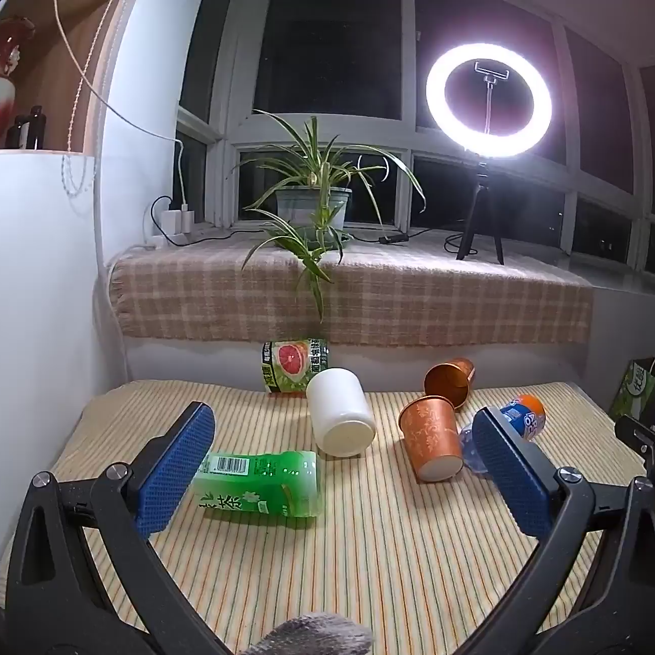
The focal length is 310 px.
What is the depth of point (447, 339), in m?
0.496
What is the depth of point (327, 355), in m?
0.432
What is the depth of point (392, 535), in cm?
23.7
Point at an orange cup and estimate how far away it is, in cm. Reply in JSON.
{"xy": [428, 423], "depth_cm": 31.7}
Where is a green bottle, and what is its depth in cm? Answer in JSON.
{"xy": [282, 483], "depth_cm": 23.0}
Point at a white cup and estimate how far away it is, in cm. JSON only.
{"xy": [343, 423], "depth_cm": 31.3}
